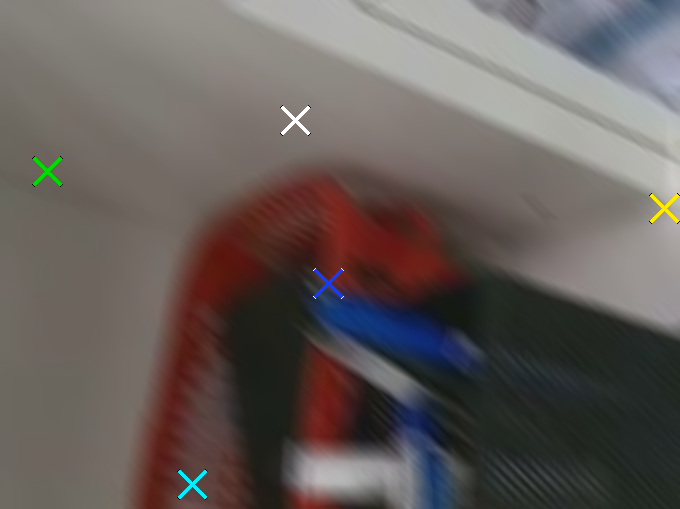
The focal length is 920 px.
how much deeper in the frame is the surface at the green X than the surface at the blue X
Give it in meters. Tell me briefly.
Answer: About 0.127 metres further away.
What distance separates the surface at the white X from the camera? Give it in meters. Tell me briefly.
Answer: Estimated at 0.345 metres.
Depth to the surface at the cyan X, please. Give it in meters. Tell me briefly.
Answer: Maybe 0.477 metres.
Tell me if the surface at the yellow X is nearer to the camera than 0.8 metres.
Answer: Yes
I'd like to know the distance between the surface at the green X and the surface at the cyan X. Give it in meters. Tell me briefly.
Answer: roughly 0.173 metres
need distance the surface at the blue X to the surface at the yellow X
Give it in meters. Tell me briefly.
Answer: 0.142 metres
